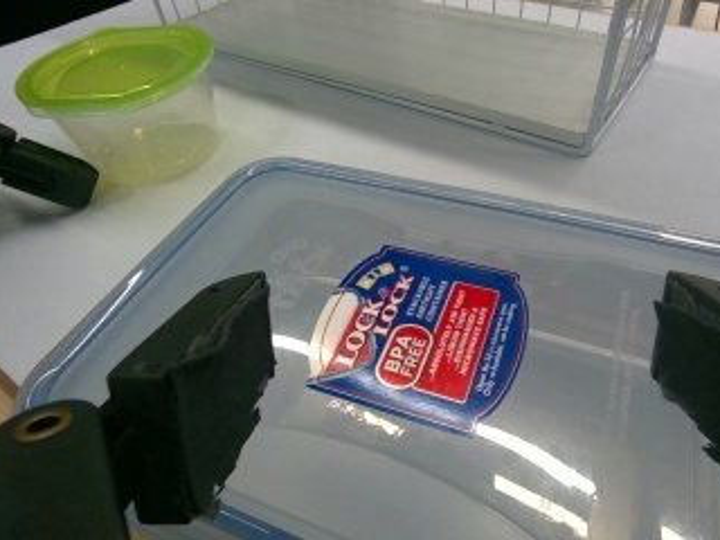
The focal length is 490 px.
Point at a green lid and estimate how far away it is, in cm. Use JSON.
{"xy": [124, 68], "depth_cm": 29.2}
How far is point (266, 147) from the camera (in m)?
0.323
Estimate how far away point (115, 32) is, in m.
0.307
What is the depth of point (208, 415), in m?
0.071
